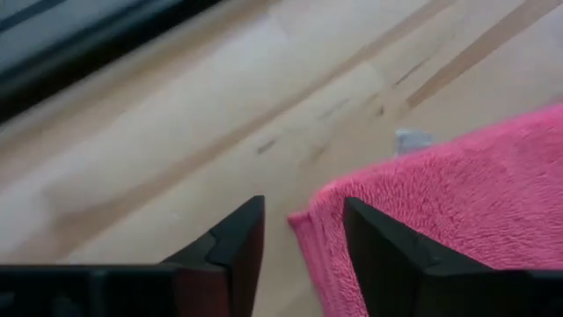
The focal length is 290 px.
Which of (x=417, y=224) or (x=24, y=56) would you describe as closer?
(x=417, y=224)

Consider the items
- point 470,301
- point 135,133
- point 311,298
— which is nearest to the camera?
point 470,301

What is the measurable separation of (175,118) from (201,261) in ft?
0.425

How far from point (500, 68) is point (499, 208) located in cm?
8.9

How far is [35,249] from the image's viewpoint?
151 mm

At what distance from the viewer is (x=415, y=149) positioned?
162mm

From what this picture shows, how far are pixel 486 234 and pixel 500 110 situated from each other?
0.075m

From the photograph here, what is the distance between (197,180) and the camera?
0.524 feet

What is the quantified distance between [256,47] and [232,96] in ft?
0.123

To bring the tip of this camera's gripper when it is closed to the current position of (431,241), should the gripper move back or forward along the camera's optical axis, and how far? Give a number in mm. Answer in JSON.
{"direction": "back", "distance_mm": 40}

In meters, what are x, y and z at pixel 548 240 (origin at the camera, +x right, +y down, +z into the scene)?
(0.136, 0.041, 0.145)

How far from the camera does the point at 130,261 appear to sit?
0.149 meters

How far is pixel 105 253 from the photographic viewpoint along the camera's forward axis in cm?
15.0

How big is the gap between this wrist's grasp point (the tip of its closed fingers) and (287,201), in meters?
0.047

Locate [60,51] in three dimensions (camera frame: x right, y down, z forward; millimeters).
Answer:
(-136, -67, 172)

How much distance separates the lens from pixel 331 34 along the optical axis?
0.184 meters

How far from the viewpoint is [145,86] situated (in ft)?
0.578

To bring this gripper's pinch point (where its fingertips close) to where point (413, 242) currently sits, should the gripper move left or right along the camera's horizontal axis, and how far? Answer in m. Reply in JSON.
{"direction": "right", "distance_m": 0.021}

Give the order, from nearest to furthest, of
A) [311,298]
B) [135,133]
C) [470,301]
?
1. [470,301]
2. [311,298]
3. [135,133]

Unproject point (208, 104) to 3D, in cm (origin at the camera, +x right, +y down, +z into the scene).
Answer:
(-4.6, -3.4, 17.2)

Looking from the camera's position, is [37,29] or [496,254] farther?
[37,29]

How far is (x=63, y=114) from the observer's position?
0.565 feet

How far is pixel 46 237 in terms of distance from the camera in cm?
15.3

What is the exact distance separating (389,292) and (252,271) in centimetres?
3.7

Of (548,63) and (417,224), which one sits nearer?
(417,224)

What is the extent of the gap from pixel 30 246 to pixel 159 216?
0.071 metres

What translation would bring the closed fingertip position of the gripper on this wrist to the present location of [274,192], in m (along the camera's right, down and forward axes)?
(-0.016, -0.002, 0.048)
